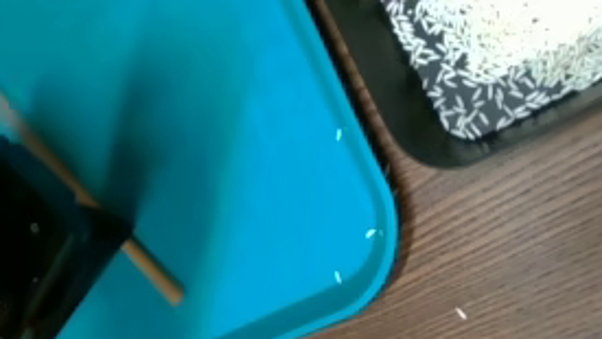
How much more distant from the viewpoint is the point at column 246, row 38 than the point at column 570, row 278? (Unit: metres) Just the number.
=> 0.057
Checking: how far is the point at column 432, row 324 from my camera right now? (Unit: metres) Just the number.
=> 0.327
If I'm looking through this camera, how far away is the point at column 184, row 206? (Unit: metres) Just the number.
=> 0.379
